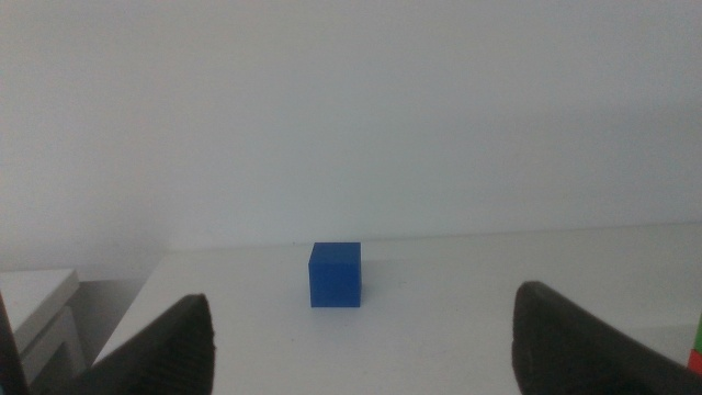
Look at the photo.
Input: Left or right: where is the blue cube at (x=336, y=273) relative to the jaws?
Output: Left
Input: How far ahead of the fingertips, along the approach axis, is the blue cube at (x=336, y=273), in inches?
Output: 13.4 inches
